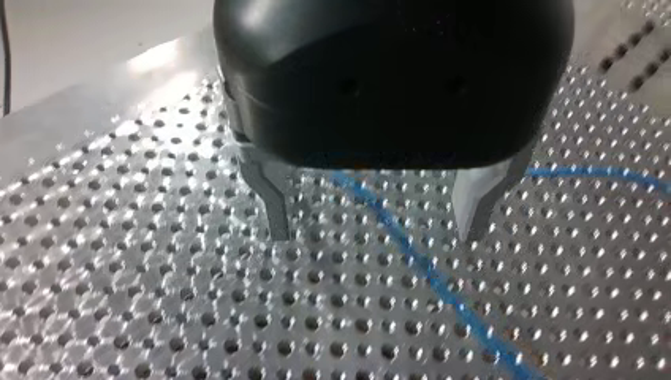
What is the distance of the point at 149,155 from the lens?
12.87 inches

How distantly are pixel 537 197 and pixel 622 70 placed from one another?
0.186 m

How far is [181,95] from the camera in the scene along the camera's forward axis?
0.361 meters

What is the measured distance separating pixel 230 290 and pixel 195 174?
0.291 ft

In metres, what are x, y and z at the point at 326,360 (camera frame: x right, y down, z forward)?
(-0.008, 0.084, 0.259)

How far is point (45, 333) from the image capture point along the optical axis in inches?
9.97

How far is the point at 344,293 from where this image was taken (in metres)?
0.282

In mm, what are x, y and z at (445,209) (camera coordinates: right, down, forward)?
(70, 3, 323)

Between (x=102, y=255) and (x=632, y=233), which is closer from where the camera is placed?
(x=102, y=255)

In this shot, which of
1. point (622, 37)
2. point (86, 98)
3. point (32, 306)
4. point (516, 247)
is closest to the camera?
point (32, 306)

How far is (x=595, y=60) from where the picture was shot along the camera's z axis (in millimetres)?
435

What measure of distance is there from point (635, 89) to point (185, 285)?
39.8 cm

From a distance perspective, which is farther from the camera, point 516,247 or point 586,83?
point 586,83

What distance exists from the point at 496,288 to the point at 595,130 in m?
0.177

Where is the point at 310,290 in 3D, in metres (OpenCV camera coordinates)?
(-0.018, 0.050, 0.281)

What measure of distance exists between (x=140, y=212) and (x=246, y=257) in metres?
0.073

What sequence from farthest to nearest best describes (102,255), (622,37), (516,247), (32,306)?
(622,37) > (516,247) > (102,255) > (32,306)

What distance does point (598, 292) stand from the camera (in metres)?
0.299

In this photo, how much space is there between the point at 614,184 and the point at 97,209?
354 millimetres

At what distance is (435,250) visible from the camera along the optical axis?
30.4cm

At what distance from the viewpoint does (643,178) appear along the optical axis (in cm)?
35.8

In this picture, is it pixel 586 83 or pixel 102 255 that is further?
pixel 586 83

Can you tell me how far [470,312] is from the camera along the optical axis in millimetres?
281
